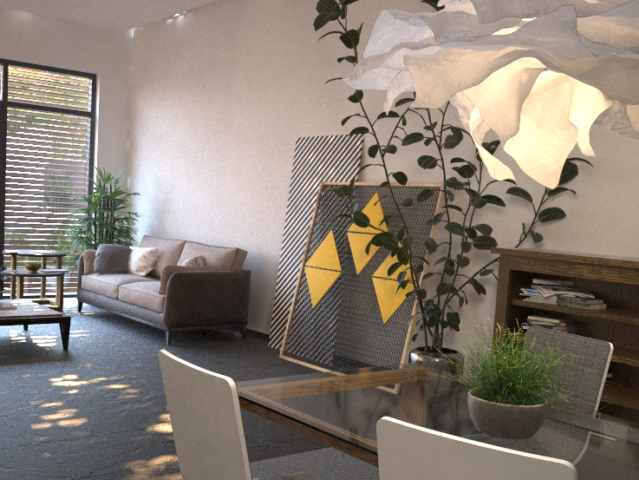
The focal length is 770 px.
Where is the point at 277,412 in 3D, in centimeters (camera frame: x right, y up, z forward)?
(-13, -54, 237)

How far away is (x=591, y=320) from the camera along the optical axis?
16.0ft

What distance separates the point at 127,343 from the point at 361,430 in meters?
5.27

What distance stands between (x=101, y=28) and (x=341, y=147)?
15.4ft

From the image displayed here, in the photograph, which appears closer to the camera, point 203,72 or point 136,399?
point 136,399

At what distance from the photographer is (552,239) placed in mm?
5177

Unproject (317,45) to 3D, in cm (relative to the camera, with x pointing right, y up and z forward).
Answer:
(-2, 179, 721)

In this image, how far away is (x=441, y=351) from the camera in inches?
220

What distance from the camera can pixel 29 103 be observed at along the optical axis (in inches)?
379

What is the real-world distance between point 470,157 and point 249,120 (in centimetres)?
304

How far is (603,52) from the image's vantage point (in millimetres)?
1791

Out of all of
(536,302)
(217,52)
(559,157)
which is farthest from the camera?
(217,52)

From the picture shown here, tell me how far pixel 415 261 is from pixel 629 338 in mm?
1908

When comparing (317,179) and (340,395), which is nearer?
(340,395)

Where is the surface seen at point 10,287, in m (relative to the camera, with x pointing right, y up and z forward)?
(-3.65, -0.57, 9.06)

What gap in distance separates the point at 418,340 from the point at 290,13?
11.4 feet

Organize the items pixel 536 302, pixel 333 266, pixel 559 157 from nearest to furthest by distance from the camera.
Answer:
pixel 559 157, pixel 536 302, pixel 333 266

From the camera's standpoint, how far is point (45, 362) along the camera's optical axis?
6.08m

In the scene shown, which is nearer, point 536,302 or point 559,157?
point 559,157

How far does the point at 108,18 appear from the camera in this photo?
916cm

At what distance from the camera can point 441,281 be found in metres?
5.46

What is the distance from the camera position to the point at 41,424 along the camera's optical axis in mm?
4445

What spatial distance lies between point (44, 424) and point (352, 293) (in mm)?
2754
